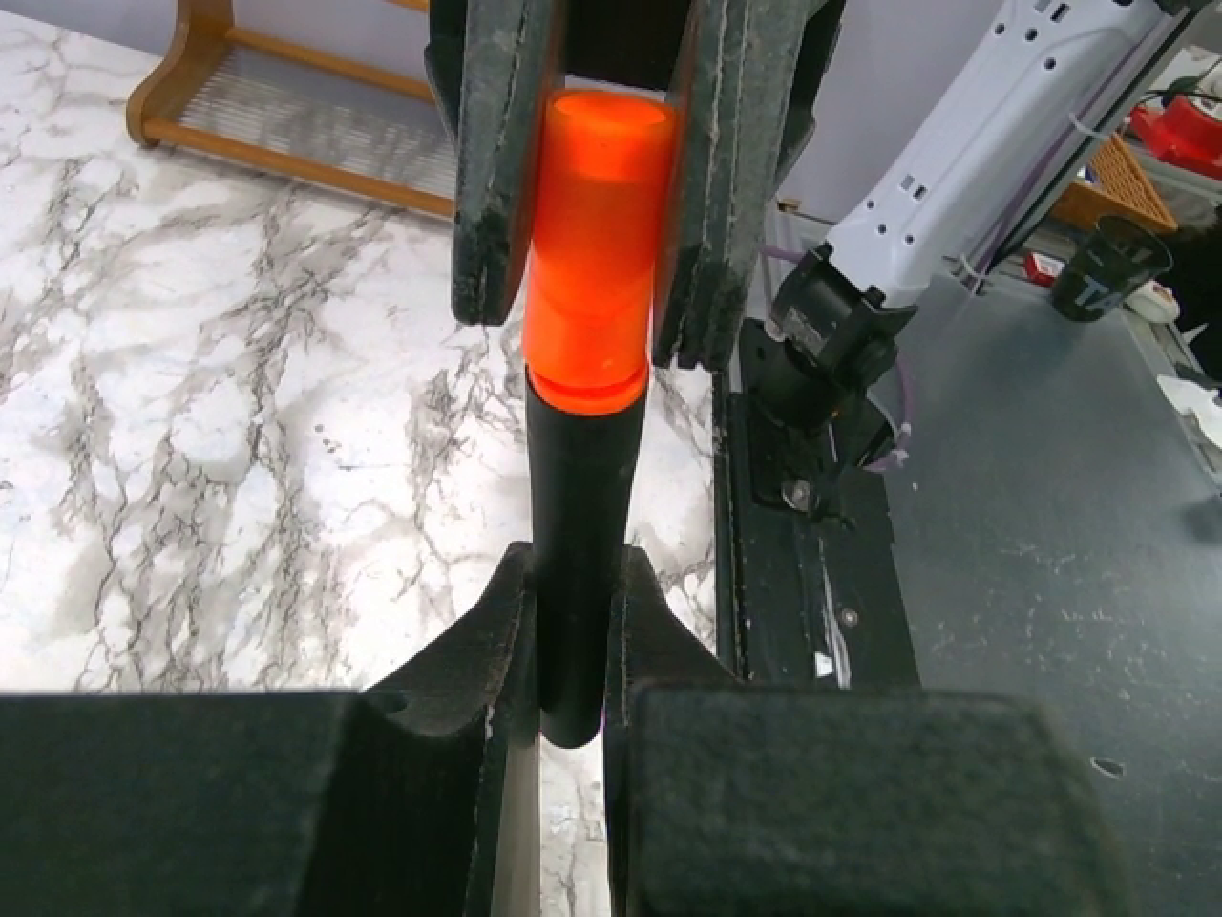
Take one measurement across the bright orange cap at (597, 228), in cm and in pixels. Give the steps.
Real size ≈ 3.6 cm
Endpoints: (578, 413), (612, 92)
Size in the image = sqrt((612 - 578)^2 + (413 - 92)^2) = 323 px
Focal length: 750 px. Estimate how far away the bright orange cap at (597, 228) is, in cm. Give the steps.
Distance from the camera = focal length * real size / size in the image = 750 * 3.6 / 323 = 8.4 cm
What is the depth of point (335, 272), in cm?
57.3
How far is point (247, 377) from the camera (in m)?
0.49
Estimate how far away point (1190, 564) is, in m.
0.65
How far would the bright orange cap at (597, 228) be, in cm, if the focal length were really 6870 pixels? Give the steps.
Distance from the camera = focal length * real size / size in the image = 6870 * 3.6 / 323 = 76.6 cm
